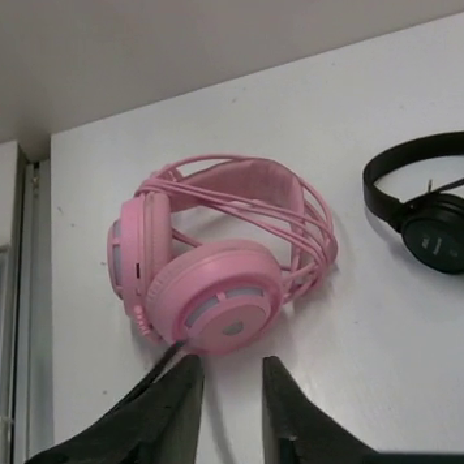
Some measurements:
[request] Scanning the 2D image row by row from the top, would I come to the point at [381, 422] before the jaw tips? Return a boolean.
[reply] False
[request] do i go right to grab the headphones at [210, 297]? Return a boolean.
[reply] False
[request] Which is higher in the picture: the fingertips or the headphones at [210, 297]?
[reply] The headphones at [210, 297]
